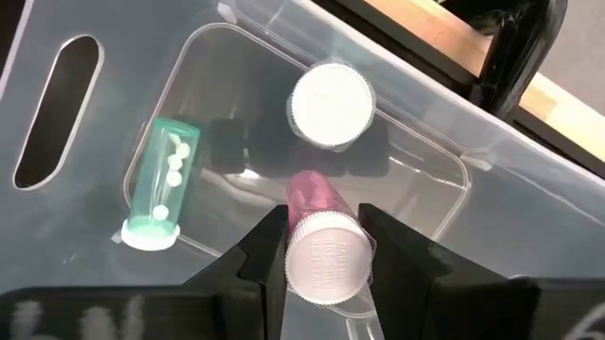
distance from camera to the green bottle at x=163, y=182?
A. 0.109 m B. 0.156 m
B
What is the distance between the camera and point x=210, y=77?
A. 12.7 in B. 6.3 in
B
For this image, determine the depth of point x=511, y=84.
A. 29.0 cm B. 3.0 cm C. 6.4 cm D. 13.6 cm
D
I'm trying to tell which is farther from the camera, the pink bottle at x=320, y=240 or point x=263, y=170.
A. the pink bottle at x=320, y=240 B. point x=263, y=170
B
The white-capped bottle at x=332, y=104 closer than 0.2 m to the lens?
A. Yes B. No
A
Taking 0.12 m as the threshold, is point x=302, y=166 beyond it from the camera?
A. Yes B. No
A
